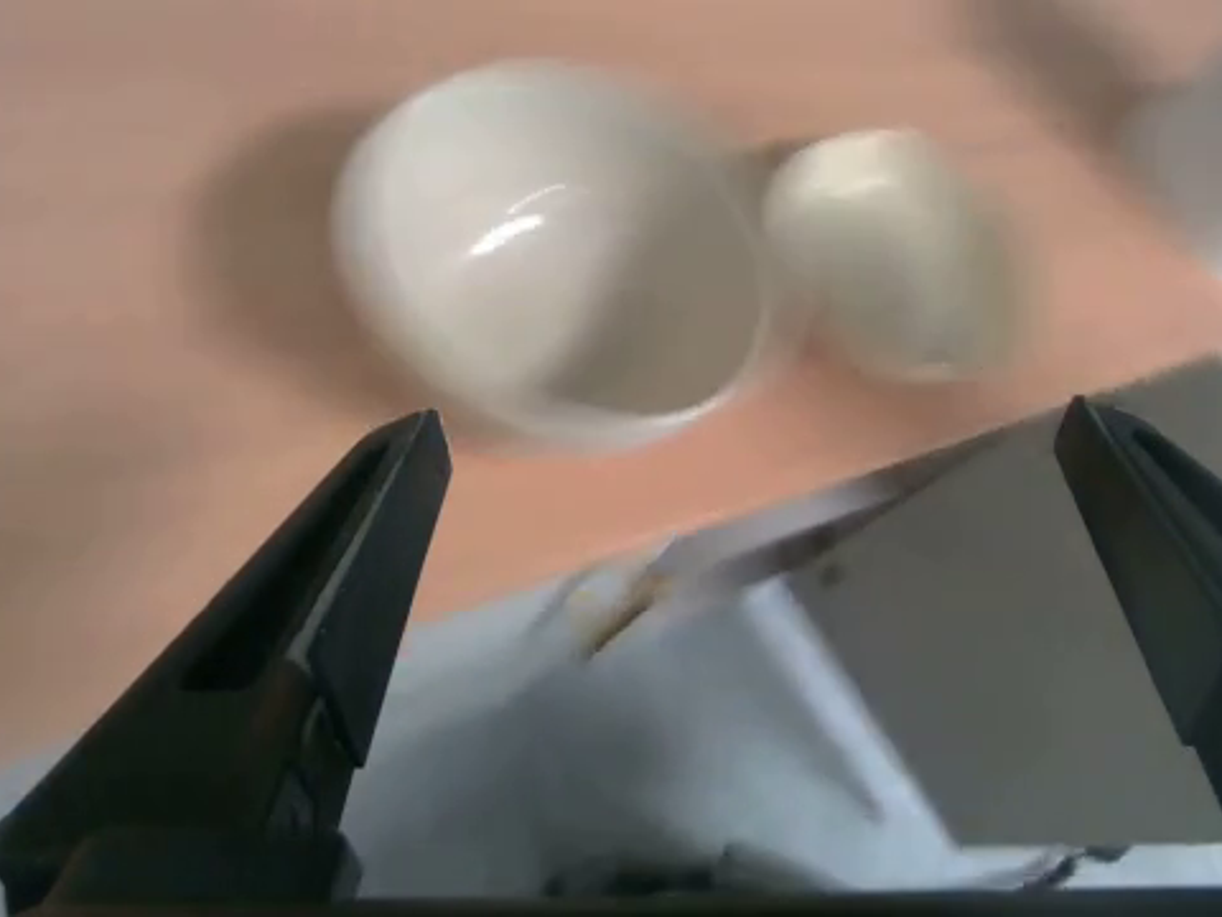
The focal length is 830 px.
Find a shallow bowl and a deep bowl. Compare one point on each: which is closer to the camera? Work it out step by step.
Shallow bowl: at (894, 217), depth ~ 43.2 cm
Deep bowl: at (551, 248), depth ~ 33.0 cm
Compare the depths: 33.0 < 43.2
Answer: deep bowl
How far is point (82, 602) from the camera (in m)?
0.22
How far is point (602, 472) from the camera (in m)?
0.30
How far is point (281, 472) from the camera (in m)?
0.25
